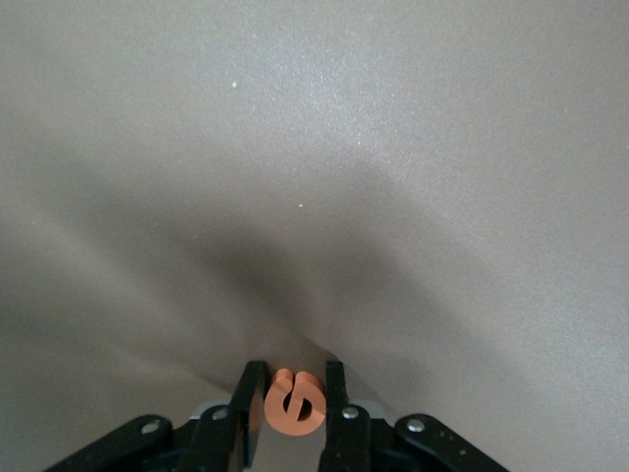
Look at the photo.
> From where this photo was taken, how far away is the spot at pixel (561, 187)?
14.1 centimeters
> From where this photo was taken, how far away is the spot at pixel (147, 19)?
12.8 centimeters
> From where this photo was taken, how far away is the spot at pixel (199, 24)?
12.9 centimeters
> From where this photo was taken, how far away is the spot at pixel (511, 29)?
13.0 centimeters
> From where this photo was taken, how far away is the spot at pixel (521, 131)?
13.7 centimeters
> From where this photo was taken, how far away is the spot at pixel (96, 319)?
14.9 centimeters
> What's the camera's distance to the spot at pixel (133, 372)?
15.3 centimeters
